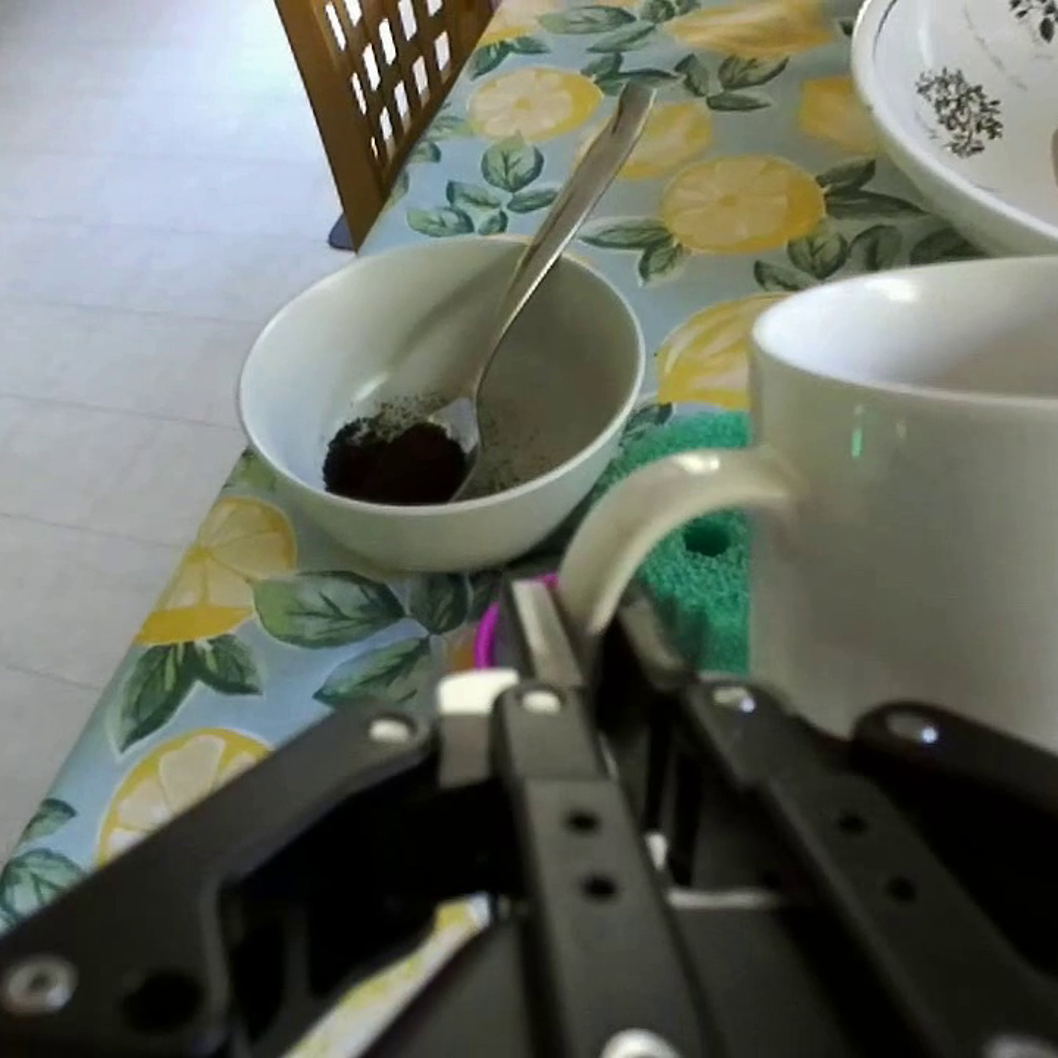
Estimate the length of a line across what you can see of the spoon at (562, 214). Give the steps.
Actual span: about 16.0 cm
Edges: (452, 437), (626, 85)
Apparent span = sqrt((626 - 452)^2 + (437 - 85)^2) = 393 px
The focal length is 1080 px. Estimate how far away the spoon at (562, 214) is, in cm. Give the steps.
Depth = focal length * actual span / apparent span = 1080 * 16.0 / 393 = 44.0 cm
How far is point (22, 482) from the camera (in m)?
1.609
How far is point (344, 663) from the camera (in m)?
0.385
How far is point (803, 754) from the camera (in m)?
0.116
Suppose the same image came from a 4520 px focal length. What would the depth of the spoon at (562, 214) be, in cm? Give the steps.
Depth = focal length * actual span / apparent span = 4520 * 16.0 / 393 = 184.0 cm
